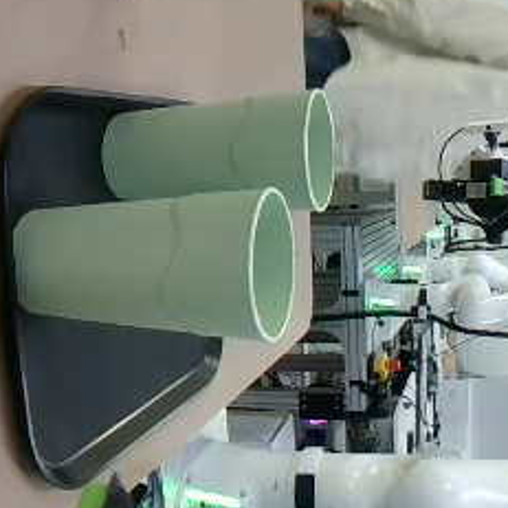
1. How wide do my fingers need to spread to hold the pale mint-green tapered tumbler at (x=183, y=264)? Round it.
7cm
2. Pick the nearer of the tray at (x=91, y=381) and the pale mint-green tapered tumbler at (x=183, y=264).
The pale mint-green tapered tumbler
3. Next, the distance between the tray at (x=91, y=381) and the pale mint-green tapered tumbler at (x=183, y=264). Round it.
18cm
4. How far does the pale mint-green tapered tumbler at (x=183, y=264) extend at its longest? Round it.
17cm
